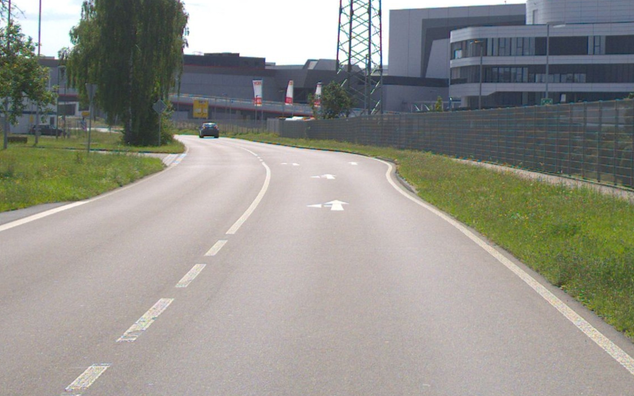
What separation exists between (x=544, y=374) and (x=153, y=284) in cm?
719

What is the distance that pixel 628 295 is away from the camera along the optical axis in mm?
15989

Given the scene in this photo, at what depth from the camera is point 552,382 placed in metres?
11.5

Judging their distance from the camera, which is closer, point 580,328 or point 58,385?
point 58,385

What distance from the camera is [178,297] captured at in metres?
17.2

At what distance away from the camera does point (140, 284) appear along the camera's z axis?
18.5m

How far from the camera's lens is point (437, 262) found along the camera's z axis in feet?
69.3

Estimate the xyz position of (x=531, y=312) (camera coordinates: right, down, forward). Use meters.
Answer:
(1.75, 0.93, 15.71)

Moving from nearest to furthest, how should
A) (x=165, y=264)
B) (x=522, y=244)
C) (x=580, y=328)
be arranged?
(x=580, y=328) < (x=165, y=264) < (x=522, y=244)

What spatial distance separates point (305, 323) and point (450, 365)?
2.68 metres

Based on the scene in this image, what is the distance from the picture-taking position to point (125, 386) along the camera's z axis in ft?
37.1

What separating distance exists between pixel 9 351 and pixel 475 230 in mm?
14905

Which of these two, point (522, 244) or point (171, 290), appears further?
point (522, 244)

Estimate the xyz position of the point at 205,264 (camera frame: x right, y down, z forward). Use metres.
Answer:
(-1.21, 0.71, 21.08)

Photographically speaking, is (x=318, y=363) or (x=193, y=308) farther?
(x=193, y=308)

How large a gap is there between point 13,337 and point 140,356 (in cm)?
154

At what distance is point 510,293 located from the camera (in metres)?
17.5

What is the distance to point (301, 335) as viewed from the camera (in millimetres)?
14076

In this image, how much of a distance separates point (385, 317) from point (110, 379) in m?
4.07

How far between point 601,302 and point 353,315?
2.34 meters

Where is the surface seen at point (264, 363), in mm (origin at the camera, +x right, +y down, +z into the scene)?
(-338, 1053, 12424)

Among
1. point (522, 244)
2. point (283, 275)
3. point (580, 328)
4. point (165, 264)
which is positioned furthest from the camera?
point (522, 244)

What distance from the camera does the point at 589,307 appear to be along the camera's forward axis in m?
16.0
